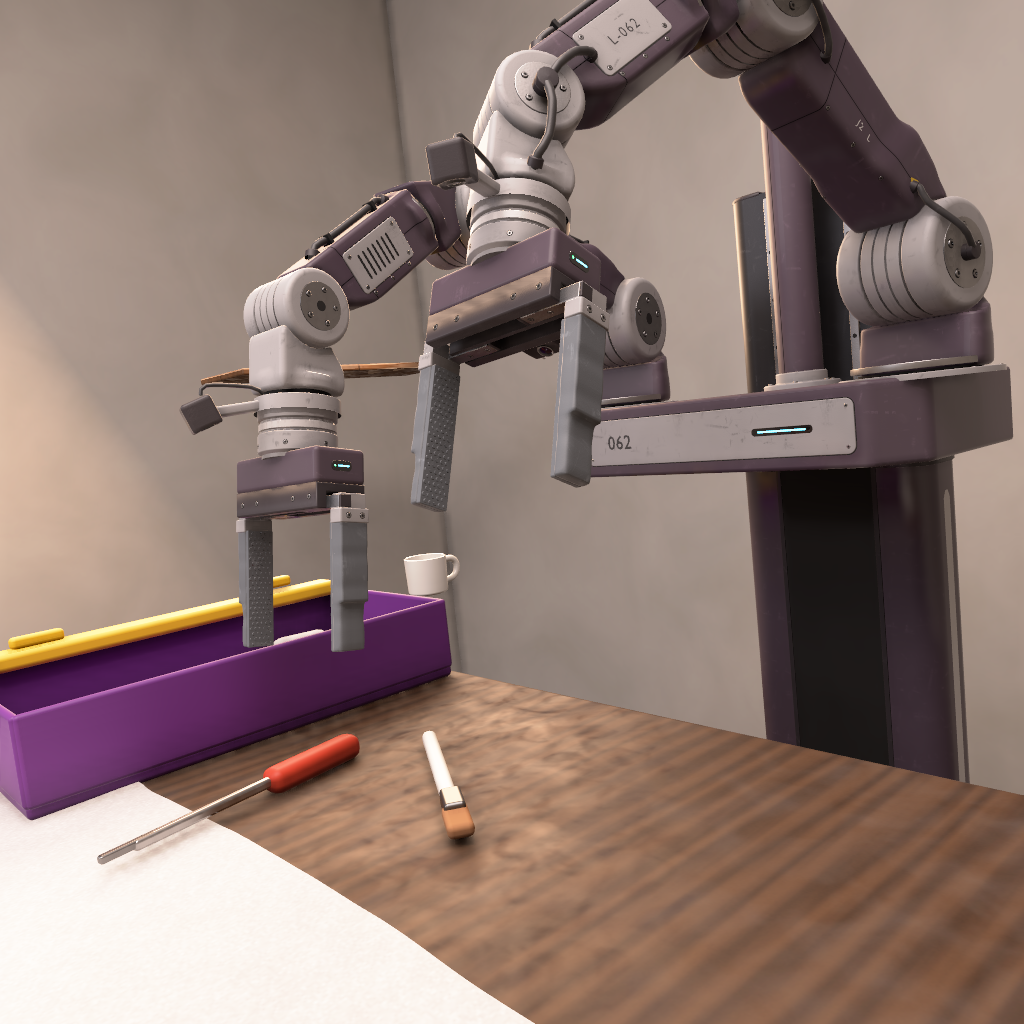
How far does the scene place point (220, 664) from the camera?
0.763 meters

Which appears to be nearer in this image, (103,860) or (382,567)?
(103,860)

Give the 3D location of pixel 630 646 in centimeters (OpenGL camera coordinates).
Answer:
(36.2, -41.1, -264.7)

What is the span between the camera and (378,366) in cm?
211.7

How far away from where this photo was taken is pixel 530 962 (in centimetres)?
42.8

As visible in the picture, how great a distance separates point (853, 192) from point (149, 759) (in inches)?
31.00

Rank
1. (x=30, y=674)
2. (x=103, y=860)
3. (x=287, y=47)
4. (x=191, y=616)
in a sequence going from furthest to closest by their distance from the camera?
(x=287, y=47)
(x=191, y=616)
(x=30, y=674)
(x=103, y=860)

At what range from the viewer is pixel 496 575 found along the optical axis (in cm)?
305.6

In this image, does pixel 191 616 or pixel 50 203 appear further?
pixel 50 203

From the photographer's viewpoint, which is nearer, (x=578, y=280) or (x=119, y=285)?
(x=578, y=280)

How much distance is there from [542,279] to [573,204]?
86.22 inches

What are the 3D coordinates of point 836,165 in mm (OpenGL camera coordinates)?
(285, 305, -762)

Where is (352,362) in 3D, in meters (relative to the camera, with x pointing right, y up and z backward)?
(-0.543, 0.509, -2.952)

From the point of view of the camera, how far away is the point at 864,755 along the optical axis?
3.647 feet

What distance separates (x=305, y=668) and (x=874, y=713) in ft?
2.348

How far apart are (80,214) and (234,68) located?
27.78 inches

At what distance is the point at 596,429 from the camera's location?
3.360 ft

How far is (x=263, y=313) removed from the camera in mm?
692

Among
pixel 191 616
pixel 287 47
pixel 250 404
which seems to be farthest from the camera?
pixel 287 47

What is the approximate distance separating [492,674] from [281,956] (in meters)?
2.723

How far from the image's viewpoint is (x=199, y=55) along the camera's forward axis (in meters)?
2.587

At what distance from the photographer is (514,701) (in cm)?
83.3

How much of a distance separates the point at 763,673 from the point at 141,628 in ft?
2.644
